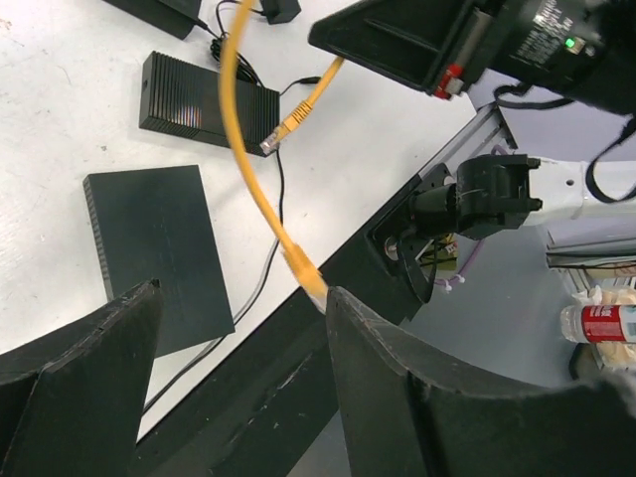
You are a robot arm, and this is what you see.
- Which edge of the switch, right or left as the camera sees it, should a person grab to hold it at the end farthest from the gripper?
= left
- Which side, left or right, should the arm veer to avoid clipping the switch?
= right
